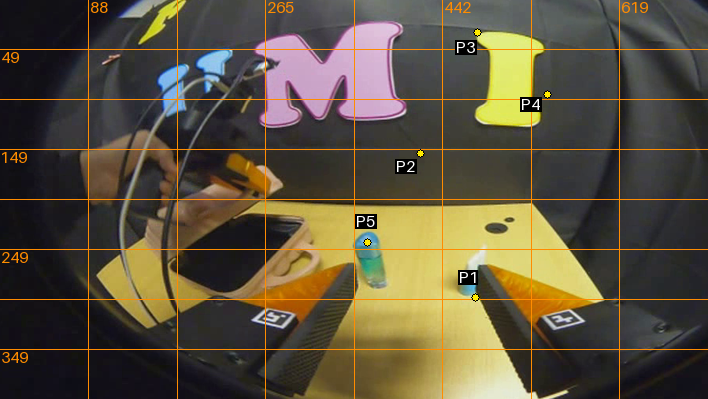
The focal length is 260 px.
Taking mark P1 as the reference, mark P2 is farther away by 0.228 meters.
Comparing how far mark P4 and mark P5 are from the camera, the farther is mark P4.
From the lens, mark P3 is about 0.407 meters away.
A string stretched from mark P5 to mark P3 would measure 0.572 meters.
